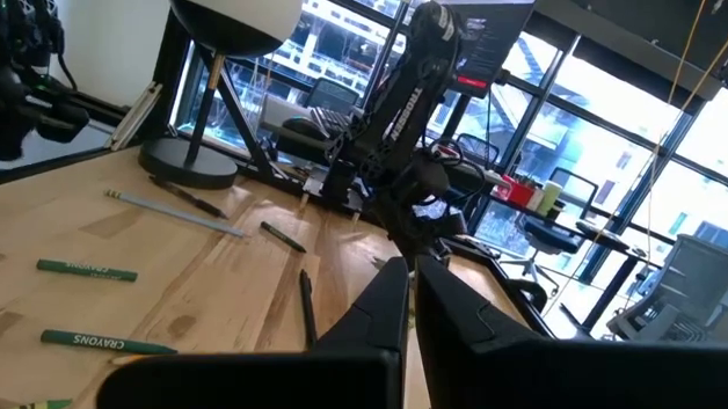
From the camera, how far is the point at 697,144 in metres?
3.463

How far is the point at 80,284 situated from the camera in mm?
326

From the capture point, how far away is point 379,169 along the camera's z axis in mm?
595

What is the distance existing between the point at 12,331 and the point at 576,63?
4011mm

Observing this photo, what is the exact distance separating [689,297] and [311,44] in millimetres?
3250

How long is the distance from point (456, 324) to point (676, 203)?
15.491 feet

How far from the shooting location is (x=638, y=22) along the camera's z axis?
305.5 centimetres

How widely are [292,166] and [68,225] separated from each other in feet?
1.594

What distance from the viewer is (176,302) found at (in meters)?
0.351

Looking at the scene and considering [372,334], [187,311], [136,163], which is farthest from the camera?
[136,163]

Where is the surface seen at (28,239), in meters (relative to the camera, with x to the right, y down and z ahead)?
(-0.309, 0.032, 0.351)

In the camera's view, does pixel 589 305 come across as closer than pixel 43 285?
No

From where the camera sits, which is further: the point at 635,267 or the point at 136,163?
the point at 635,267

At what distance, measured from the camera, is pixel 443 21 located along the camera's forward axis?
0.562m

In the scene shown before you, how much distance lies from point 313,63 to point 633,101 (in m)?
2.954

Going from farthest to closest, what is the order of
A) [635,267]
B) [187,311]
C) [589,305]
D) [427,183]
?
1. [589,305]
2. [635,267]
3. [427,183]
4. [187,311]

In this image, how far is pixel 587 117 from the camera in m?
3.472

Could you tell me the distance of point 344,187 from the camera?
75.8 centimetres

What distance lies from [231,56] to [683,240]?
2.433 m

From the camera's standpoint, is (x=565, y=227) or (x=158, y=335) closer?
(x=158, y=335)

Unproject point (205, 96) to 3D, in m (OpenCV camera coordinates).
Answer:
(-0.253, -0.172, 0.609)

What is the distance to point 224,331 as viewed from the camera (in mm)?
342

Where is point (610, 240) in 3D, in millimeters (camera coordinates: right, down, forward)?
(1650, 242, 2479)
